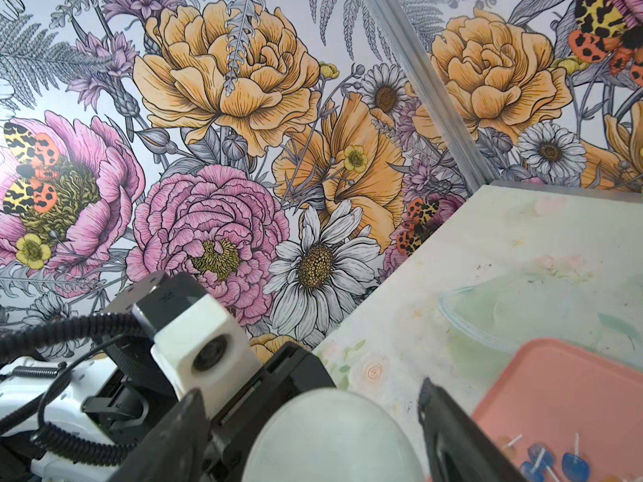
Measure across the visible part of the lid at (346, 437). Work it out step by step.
True size: about 4.8 cm
Opposite edges: (256, 437), (406, 437)
Size in the image = 406 - 256 = 150 px
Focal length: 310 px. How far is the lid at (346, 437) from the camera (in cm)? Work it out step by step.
Depth = focal length * true size / size in the image = 310 * 4.8 / 150 = 9.9 cm
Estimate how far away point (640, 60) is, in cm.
39.2
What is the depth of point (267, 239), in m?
0.696
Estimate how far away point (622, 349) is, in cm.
35.6
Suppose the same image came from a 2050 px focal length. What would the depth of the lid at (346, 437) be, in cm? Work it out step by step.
Depth = focal length * true size / size in the image = 2050 * 4.8 / 150 = 65.6 cm
